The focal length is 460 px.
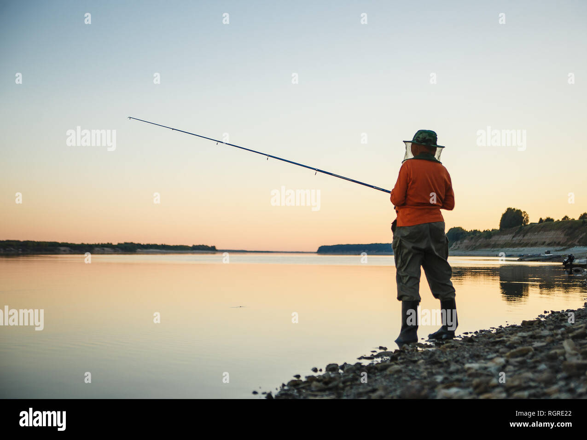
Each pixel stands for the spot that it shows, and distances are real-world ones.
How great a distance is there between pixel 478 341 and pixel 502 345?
51 centimetres

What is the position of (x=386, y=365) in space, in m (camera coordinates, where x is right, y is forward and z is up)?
(0.96, 4.76, -1.51)

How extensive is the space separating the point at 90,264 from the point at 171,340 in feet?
84.8

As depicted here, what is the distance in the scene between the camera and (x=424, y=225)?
601 cm

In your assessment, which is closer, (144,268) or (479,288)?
(479,288)

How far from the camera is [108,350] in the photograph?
242 inches

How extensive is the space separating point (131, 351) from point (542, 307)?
796 cm

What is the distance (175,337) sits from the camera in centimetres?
693

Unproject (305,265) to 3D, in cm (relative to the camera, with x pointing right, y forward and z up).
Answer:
(97, 3562, -352)

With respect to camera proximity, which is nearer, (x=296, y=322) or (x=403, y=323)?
(x=403, y=323)

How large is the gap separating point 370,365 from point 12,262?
33933 millimetres

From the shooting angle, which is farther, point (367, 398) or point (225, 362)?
point (225, 362)

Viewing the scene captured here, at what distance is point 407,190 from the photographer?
6075 mm

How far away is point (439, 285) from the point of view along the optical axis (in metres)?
6.17

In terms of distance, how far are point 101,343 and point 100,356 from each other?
809mm

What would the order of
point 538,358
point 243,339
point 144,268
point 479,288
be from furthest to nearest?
point 144,268
point 479,288
point 243,339
point 538,358

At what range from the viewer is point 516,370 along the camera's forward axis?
388 cm

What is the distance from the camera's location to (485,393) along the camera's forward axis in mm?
3374

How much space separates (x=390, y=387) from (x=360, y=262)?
42.4 metres

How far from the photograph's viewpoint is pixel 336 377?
442cm

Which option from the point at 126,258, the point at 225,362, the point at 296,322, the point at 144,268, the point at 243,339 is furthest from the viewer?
the point at 126,258

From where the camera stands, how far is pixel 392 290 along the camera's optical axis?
13.7 meters

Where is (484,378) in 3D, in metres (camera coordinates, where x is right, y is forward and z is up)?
(1.52, 3.64, -1.26)
